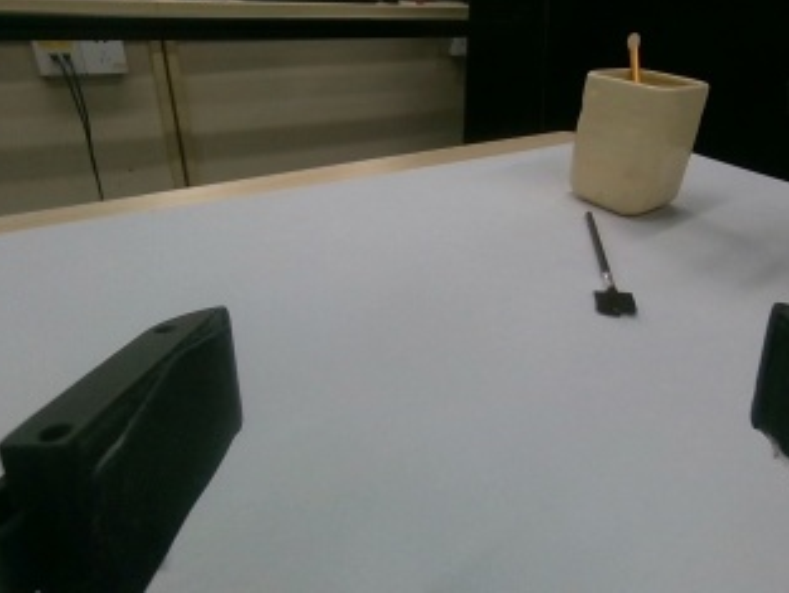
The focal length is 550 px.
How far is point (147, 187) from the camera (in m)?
1.395
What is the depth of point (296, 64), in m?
1.507
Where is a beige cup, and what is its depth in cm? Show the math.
Position in the image: (639, 119)
Edges: (578, 130), (690, 153)
Span in pixels = sqrt((690 - 578)^2 + (153 - 130)^2) = 114 px
Real span ≈ 9.7 cm
Depth = focal length * real span / span in pixels = 550 * 9.7 / 114 = 46.8 cm
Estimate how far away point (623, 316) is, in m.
0.340
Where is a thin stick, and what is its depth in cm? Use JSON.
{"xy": [636, 69], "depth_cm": 47.6}
